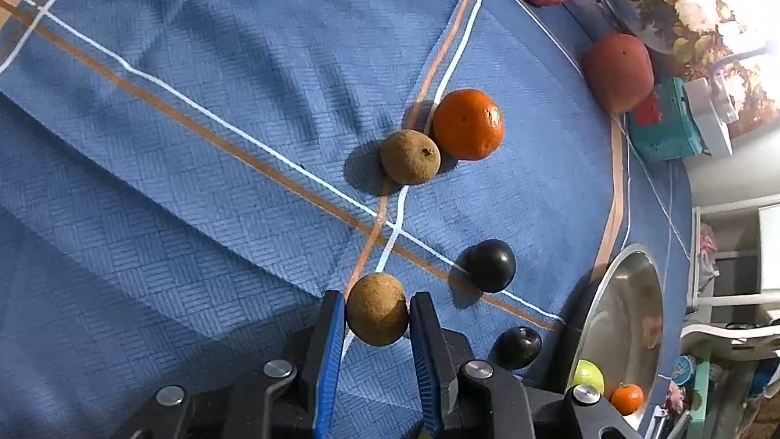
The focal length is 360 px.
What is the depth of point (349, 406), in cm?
14.2
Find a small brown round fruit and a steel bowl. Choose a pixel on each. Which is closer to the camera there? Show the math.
Small brown round fruit: at (378, 313), depth ≈ 11.8 cm
Steel bowl: at (614, 329), depth ≈ 27.0 cm
Depths: 11.8 < 27.0
Answer: small brown round fruit
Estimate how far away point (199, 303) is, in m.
0.120
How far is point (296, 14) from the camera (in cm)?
15.0
